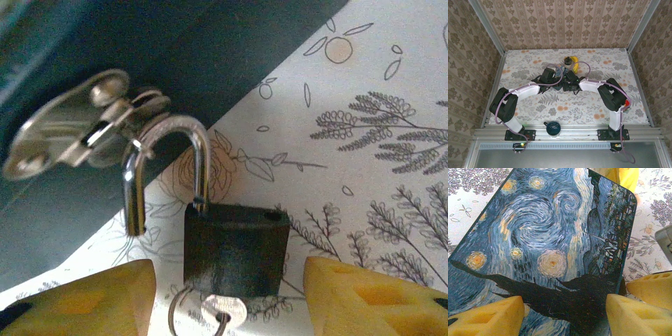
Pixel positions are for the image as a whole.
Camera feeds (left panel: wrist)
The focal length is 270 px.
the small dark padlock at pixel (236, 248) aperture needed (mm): 33
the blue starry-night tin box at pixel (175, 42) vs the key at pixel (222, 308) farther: key
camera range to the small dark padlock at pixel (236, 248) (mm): 83
